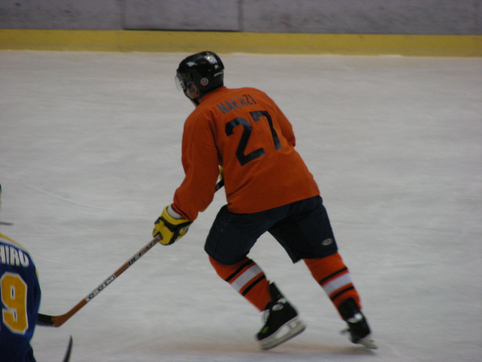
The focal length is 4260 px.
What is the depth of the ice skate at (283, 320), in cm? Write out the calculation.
Opposite edges: (270, 283), (300, 333)
Physical size: about 31.0 cm
Size in pixels = sqrt((300 - 270)^2 + (333 - 283)^2) = 58 px
Distance = focal length * physical size / size in pixels = 4260 * 31.0 / 58 = 2276.9 cm
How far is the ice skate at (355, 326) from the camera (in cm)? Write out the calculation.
Opposite edges: (350, 297), (373, 349)
Physical size: about 29.9 cm
Size in pixels = sqrt((373 - 350)^2 + (349 - 297)^2) = 57 px
Distance = focal length * physical size / size in pixels = 4260 * 29.9 / 57 = 2234.6 cm
